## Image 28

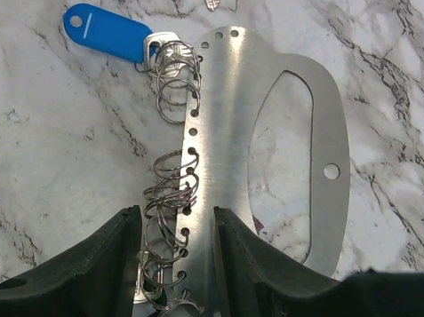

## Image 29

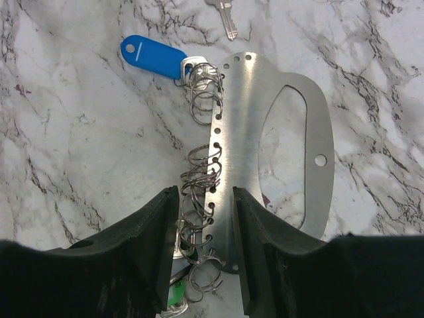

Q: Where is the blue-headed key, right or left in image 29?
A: left
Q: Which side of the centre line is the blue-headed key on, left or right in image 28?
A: left
